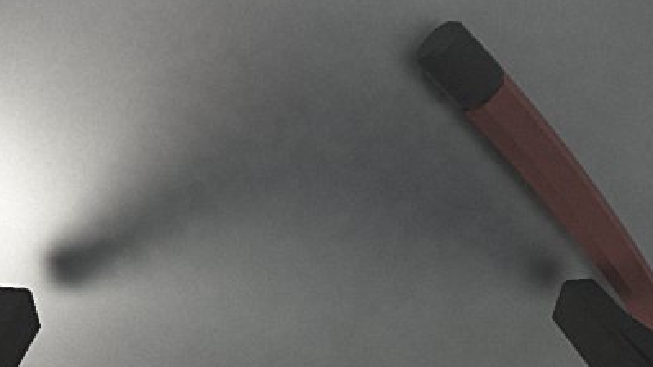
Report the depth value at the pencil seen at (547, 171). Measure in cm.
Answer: 8.2 cm
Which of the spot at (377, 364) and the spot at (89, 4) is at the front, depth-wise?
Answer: the spot at (89, 4)
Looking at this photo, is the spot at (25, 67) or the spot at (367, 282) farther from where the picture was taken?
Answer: the spot at (367, 282)
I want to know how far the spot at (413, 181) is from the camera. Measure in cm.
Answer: 9.1 cm
